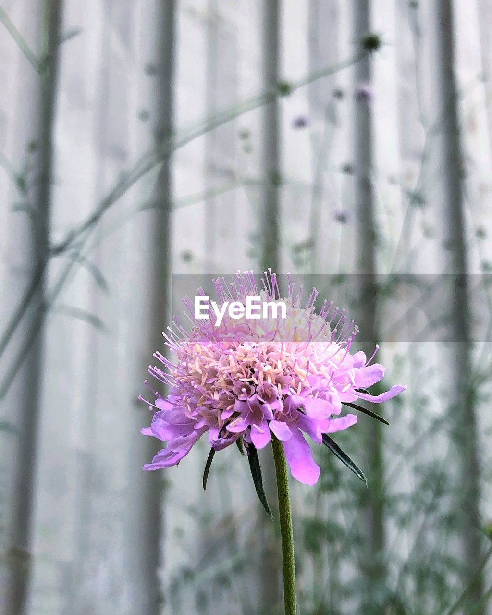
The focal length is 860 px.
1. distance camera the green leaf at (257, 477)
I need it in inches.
5.8
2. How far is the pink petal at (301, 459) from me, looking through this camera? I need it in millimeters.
149
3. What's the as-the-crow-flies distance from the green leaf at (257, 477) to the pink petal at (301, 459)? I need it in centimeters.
0.8
